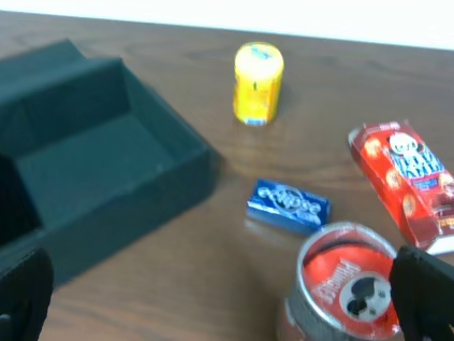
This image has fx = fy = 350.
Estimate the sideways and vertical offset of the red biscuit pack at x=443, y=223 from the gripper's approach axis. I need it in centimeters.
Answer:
It's 20 centimetres to the right and 12 centimetres down in the gripper's frame.
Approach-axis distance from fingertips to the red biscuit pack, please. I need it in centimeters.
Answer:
The red biscuit pack is 18 centimetres ahead.
